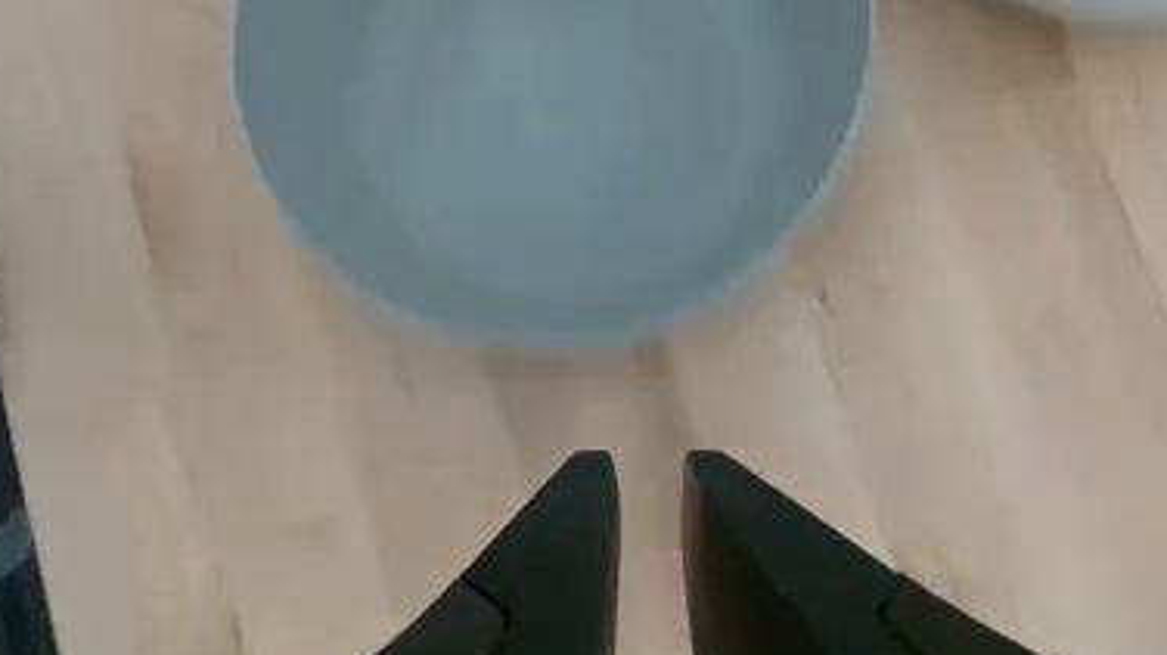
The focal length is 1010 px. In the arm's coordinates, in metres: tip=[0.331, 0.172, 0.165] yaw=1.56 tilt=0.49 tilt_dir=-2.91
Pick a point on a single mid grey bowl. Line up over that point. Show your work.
Single mid grey bowl: at (550, 48)
Going straight down, the gripper lands at: (687, 457)
Gap right in the picture ≈ -0.039 m
Gap up in the picture ≈ 0.120 m
Picture right, in the arm's axes = (cos(yaw), sin(yaw)) = (cos(1.56), sin(1.56)) = (0.011, 1.000)
Picture up, in the arm's axes = (-sin(yaw), cos(yaw)) = (-1.000, 0.011)
Move = gap right × picture right + gap up × picture up = -0.039 × (0.011, 1.000) + 0.120 × (-1.000, 0.011) = (-0.120, -0.038) m
New position = tip + move = (0.331, 0.172) + (-0.120, -0.038) = (0.211, 0.134) m
Length of the move = √((-0.120)² + (-0.038)²) = 0.126 m
Already lined up (within 0.02 m)? 0.126 ≥ 0.02, so no
